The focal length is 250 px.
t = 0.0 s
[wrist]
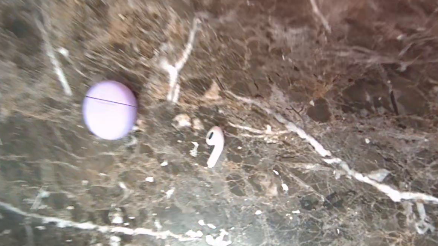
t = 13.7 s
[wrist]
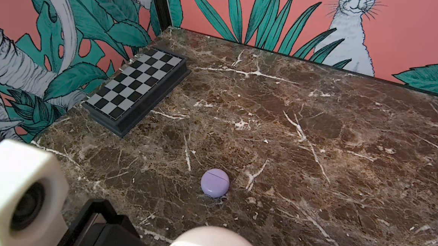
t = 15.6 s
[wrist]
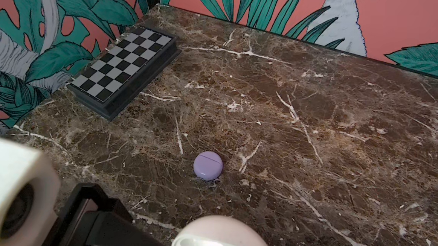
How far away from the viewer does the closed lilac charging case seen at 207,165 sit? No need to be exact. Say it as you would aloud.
seventeen inches

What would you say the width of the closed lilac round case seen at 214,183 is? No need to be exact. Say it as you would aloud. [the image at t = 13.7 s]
two inches

